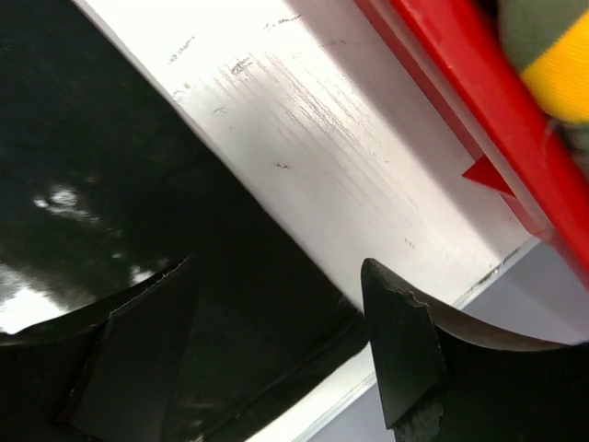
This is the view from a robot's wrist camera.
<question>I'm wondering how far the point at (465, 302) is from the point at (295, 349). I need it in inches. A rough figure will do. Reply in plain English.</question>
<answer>A string stretched from the point at (295, 349) to the point at (465, 302) would measure 4 in.</answer>
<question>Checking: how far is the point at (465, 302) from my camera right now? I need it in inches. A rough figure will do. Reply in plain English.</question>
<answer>From the look of it, the point at (465, 302) is 8 in from the camera.</answer>
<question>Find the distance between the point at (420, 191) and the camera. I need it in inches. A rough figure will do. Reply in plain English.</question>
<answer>The point at (420, 191) has a depth from the camera of 7 in.</answer>
